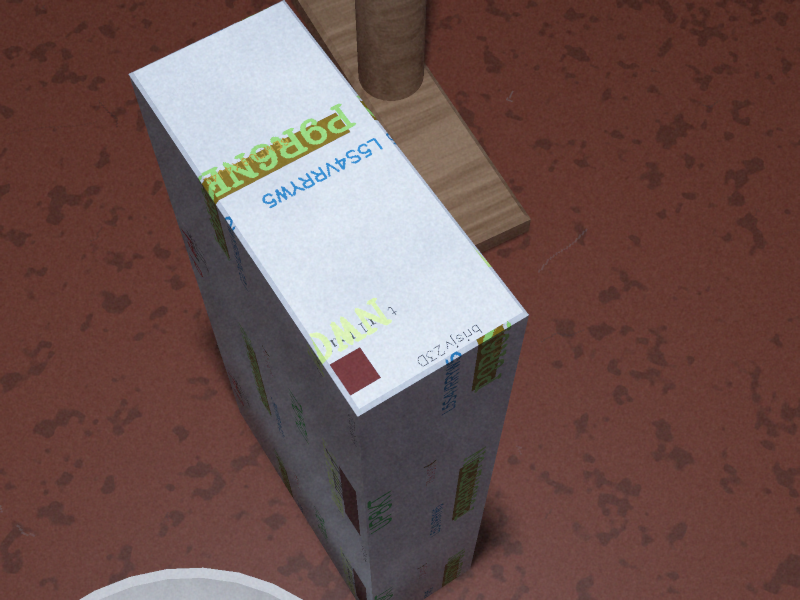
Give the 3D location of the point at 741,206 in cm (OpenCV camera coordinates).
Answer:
(12.7, -3.5, 42.2)

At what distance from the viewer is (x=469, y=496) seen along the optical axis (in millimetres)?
281

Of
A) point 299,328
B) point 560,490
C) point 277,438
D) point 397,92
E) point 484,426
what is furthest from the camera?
point 397,92

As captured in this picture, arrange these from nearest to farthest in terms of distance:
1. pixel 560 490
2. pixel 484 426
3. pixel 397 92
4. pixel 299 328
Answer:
pixel 299 328 → pixel 484 426 → pixel 560 490 → pixel 397 92

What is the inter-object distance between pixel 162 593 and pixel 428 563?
0.082 metres

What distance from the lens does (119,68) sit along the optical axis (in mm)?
451

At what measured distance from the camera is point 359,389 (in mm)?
191

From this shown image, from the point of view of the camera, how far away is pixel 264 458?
1.233 feet

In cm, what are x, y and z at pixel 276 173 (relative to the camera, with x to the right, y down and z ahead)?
(-2.3, -2.4, 21.2)

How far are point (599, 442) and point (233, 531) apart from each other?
0.124m

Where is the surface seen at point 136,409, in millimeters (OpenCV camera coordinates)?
(-89, 37, 384)

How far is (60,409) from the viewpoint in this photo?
0.384 m

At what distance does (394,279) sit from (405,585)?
14.7 centimetres

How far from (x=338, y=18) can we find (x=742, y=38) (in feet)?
0.537

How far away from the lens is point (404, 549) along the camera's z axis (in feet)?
0.937

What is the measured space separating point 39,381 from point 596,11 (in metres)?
0.263

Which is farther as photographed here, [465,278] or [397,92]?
[397,92]

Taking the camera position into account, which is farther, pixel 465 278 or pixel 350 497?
pixel 350 497

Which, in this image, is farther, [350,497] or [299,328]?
[350,497]

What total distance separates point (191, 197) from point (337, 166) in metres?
0.037

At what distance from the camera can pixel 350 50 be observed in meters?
0.440

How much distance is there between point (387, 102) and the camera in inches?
16.88

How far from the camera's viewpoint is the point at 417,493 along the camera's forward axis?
0.250 metres
